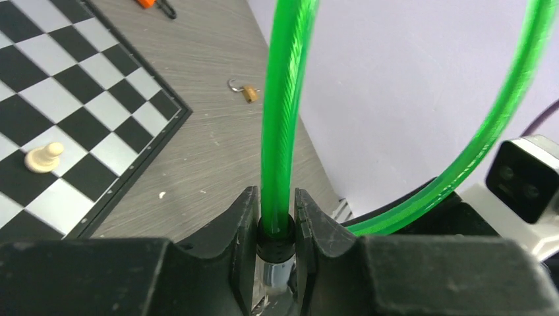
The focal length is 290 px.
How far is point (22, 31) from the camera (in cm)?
26.3
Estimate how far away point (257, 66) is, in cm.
69.8
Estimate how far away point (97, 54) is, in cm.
31.8
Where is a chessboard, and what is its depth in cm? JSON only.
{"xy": [88, 99], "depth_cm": 28.9}
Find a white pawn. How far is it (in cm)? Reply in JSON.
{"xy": [41, 158], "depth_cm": 22.5}
